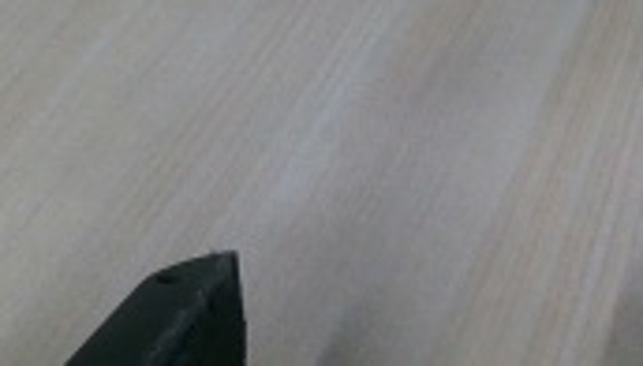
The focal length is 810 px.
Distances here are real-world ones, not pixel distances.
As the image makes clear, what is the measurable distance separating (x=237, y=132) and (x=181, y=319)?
0.07 metres

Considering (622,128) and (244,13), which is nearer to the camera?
(622,128)

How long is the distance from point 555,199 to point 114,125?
0.08 m

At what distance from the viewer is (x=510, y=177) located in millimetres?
140

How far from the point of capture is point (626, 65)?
152 mm

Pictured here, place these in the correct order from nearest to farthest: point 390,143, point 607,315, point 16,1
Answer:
point 607,315, point 390,143, point 16,1

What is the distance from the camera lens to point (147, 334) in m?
0.08

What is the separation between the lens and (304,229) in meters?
0.14

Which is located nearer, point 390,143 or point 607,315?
point 607,315

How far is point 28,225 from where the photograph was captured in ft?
0.46

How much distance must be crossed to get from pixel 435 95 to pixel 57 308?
74 millimetres

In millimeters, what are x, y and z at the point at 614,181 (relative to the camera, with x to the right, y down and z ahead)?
(52, 0, 138)

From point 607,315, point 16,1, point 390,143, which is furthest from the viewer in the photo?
point 16,1

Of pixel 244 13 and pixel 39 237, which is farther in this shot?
pixel 244 13

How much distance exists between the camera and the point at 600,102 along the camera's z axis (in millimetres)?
147

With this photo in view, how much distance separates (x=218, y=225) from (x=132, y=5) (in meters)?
0.05

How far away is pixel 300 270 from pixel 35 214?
4.6 cm

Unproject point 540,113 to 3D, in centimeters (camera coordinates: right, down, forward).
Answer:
(4.0, -1.3, 14.7)

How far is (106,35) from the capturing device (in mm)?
163

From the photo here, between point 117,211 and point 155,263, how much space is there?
0.040 feet

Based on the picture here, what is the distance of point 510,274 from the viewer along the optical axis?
0.13 metres

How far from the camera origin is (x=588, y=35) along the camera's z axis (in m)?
0.16

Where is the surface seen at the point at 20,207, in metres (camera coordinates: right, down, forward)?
(-0.049, 0.004, 0.143)
